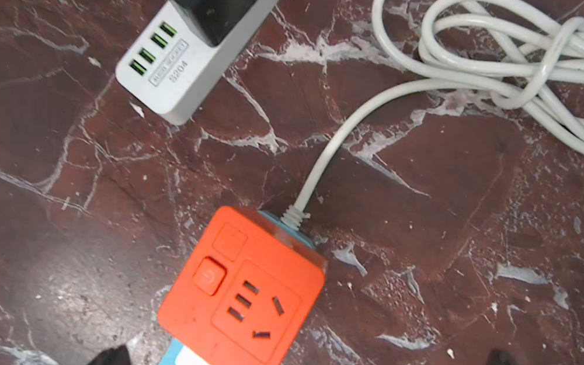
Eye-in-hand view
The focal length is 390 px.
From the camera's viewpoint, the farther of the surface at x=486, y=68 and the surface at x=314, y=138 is the surface at x=314, y=138.
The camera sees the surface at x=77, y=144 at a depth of 29.0 centimetres.
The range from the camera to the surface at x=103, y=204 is 28.6 centimetres.
